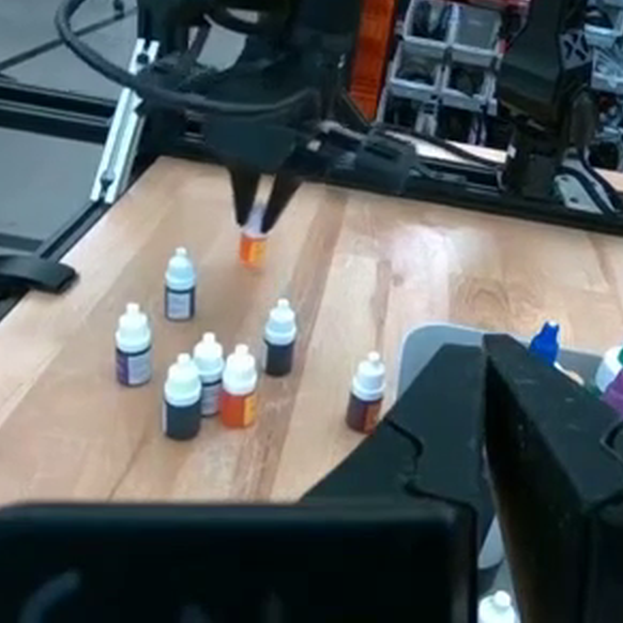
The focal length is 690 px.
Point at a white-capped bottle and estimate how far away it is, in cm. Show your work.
Pixel: (180, 277)
Edge pixels: (180, 249), (180, 320)
Size in the image = 320 − 249 = 71 px
True size ≈ 4.6 cm
Depth = focal length × true size ÷ size in the image = 690 × 4.6 ÷ 71 = 44.7 cm
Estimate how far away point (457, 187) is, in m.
0.675
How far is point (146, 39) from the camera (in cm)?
60.1
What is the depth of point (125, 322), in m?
0.373
